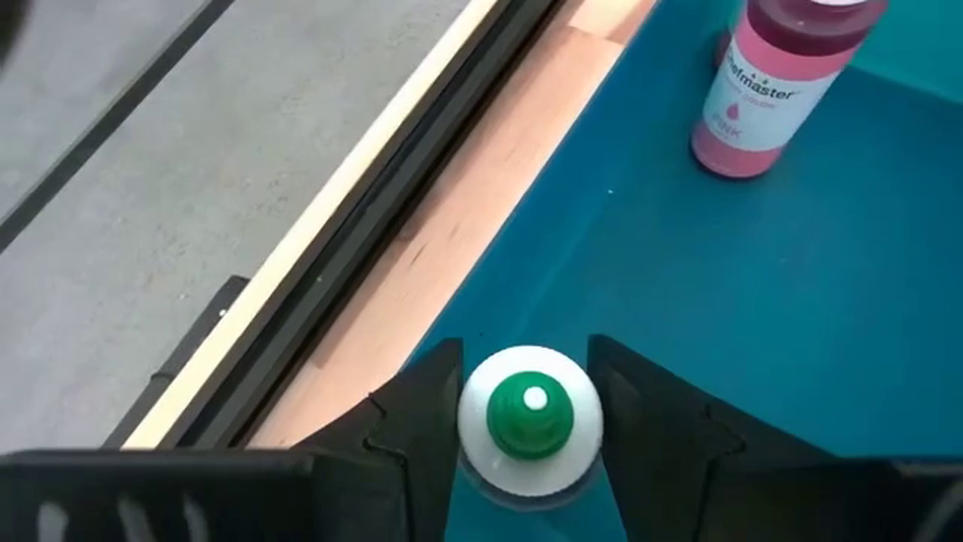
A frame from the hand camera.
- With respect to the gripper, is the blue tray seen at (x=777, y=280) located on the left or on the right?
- Right, judging by the image.
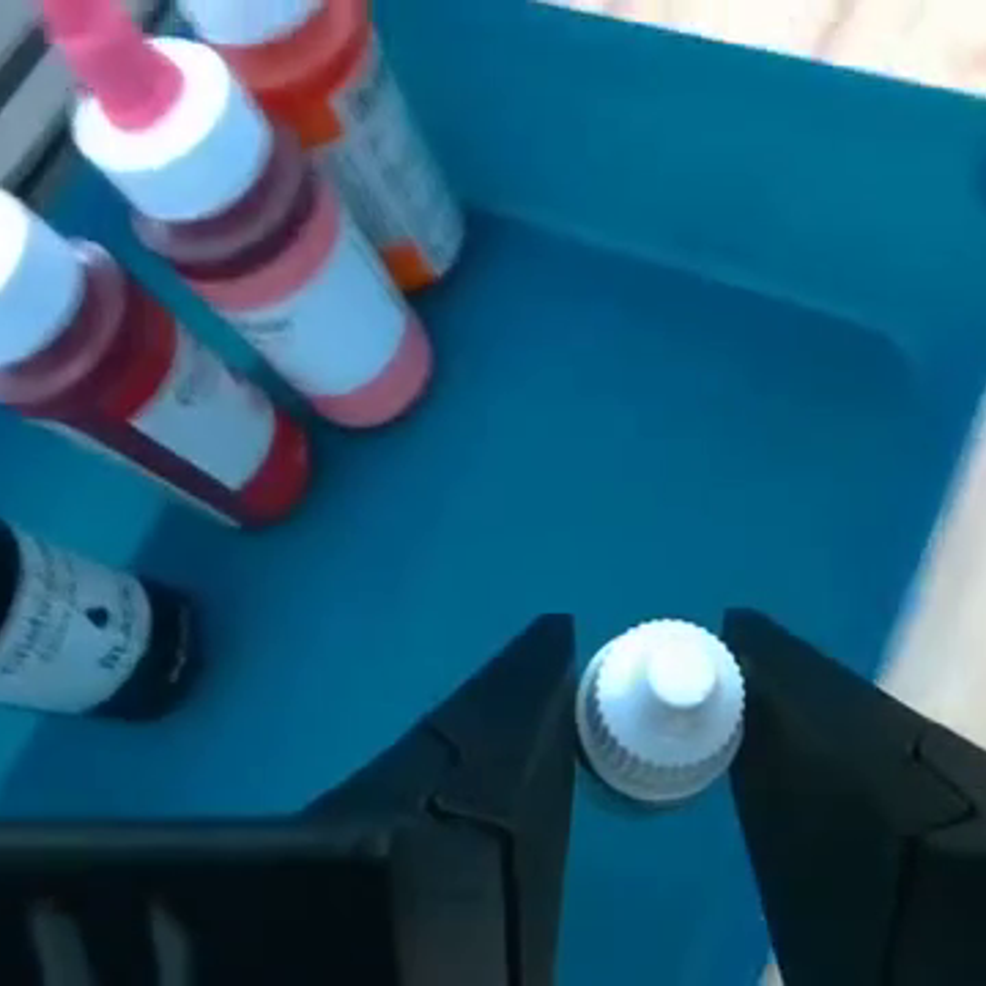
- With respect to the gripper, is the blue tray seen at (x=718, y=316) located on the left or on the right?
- Right, judging by the image.
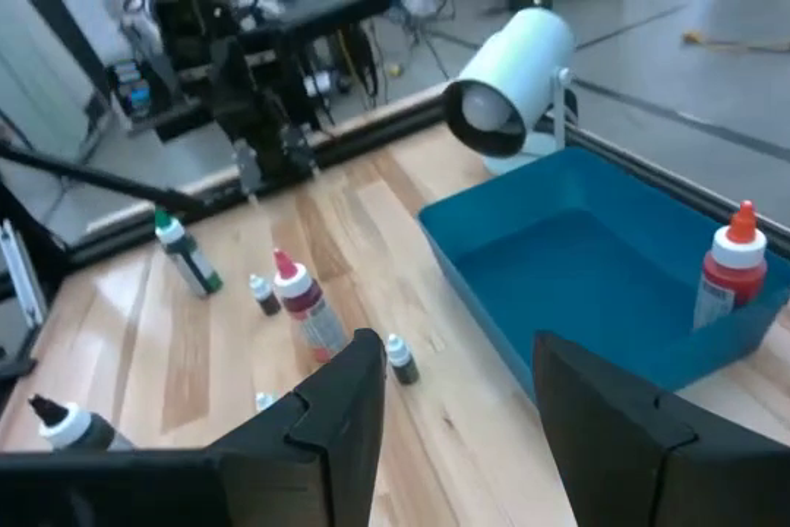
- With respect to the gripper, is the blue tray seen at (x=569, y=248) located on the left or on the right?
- Right, judging by the image.
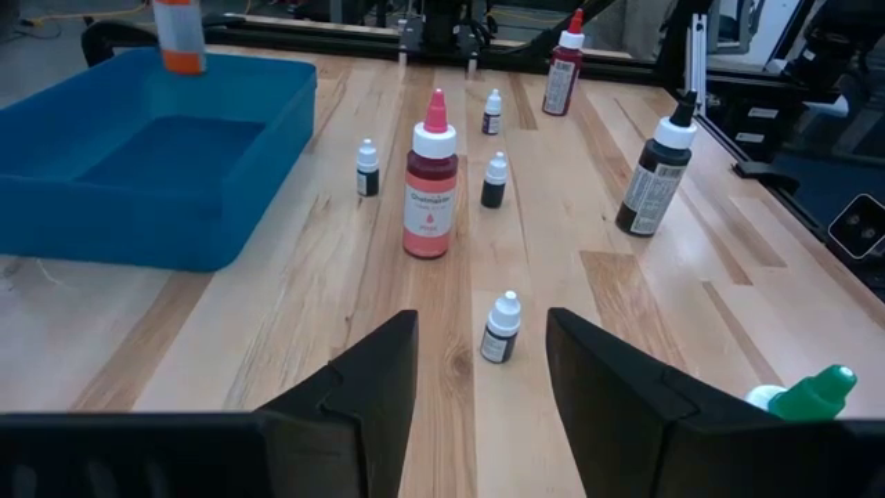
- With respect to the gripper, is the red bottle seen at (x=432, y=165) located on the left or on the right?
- Left, judging by the image.
